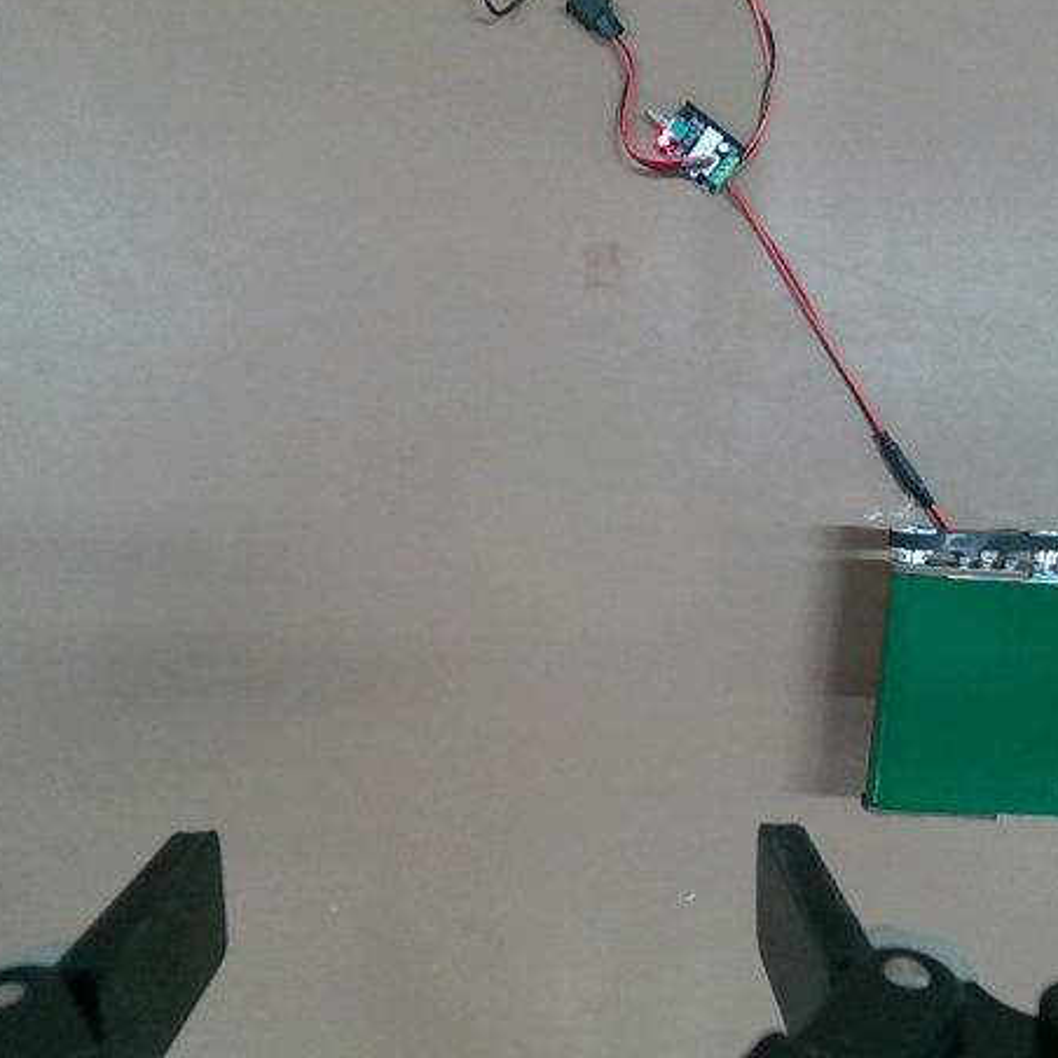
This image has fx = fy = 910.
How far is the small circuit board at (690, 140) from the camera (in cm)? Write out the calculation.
Real size: about 5.6 cm
Edge pixels: (662, 115), (729, 174)
Apparent size = sqrt((729 - 662)^2 + (174 - 115)^2) = 89 px
Depth = focal length * real size / apparent size = 910 * 5.6 / 89 = 57.3 cm
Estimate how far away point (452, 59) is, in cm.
56.2
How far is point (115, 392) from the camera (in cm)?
58.0
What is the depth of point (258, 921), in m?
0.63
